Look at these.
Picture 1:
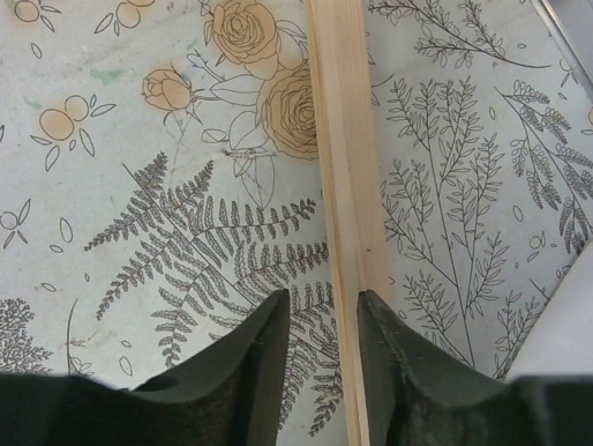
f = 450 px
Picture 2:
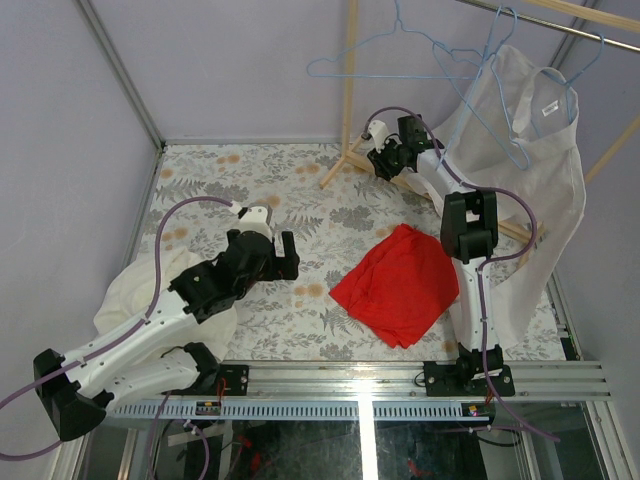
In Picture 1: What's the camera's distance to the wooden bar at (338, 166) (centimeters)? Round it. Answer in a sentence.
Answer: It's roughly 16 centimetres from the lens.
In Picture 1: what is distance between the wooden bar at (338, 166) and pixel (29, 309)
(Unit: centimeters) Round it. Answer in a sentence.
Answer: My estimate is 13 centimetres.
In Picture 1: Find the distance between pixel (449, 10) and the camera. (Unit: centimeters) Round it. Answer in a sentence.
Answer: The camera is 20 centimetres from pixel (449, 10).
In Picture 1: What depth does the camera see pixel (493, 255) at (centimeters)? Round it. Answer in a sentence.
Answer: The depth is 20 centimetres.
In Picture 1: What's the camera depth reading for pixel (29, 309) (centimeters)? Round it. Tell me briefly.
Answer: Maybe 18 centimetres.
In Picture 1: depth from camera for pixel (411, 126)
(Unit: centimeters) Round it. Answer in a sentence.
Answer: I'd estimate 20 centimetres.
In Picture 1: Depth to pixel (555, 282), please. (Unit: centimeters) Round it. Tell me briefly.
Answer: Close to 21 centimetres.
